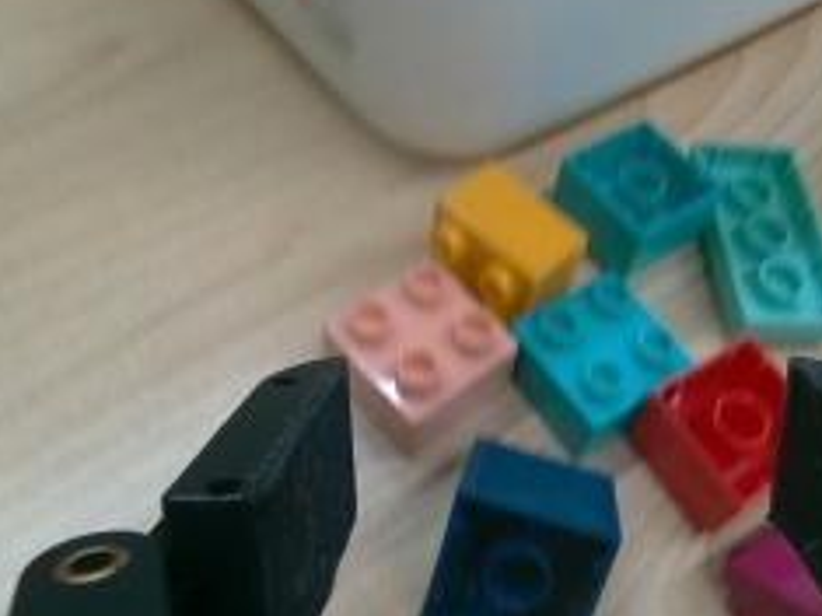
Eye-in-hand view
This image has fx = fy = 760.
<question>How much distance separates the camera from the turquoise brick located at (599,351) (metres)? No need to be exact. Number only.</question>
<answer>0.17</answer>
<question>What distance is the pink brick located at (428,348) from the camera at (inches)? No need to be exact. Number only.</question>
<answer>7</answer>
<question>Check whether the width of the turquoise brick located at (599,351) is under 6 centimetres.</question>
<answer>yes</answer>
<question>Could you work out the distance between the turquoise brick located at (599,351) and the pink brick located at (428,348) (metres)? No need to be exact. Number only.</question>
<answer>0.04</answer>
